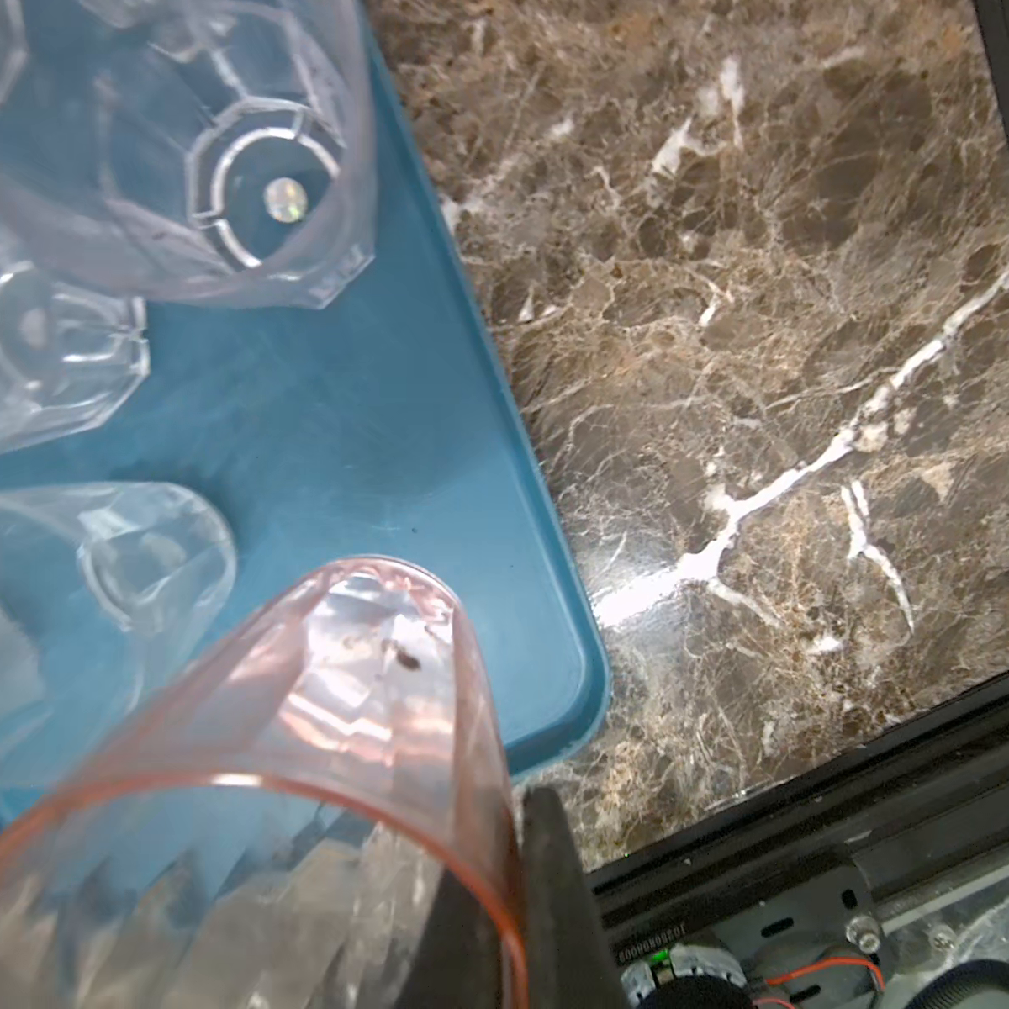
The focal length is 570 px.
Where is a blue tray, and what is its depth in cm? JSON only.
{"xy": [338, 422], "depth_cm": 21.5}
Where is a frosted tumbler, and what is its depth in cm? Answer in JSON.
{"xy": [170, 155], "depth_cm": 19.6}
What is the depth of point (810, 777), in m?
0.26
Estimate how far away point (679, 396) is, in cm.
22.5
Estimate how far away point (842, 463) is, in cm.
23.4
